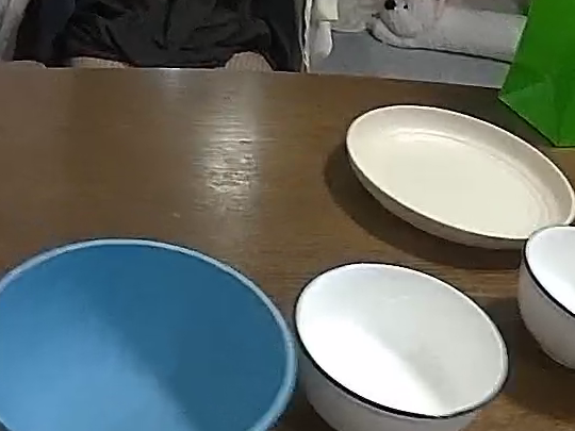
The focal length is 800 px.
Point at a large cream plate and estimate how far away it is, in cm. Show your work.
Position in the image: (445, 170)
Edges: (346, 139), (574, 218)
Apparent size = sqrt((574 - 346)**2 + (218 - 139)**2) = 241 px
Real size ~ 19.9 cm
Distance = focal length * real size / apparent size = 800 * 19.9 / 241 = 66.1 cm
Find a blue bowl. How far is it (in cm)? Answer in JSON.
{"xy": [132, 373], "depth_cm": 41.7}
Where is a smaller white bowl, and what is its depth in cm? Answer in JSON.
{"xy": [404, 358], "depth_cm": 46.0}
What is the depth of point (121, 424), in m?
0.403
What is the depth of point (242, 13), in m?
1.409
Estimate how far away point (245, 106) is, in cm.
69.7
